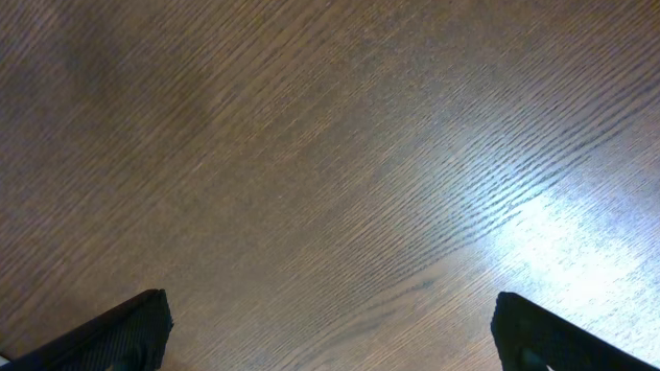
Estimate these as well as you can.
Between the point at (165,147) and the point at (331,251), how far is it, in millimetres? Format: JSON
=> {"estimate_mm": 124}
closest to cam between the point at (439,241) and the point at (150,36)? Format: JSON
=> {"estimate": "point at (150,36)"}
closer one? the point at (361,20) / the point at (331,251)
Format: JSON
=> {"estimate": "point at (361,20)"}
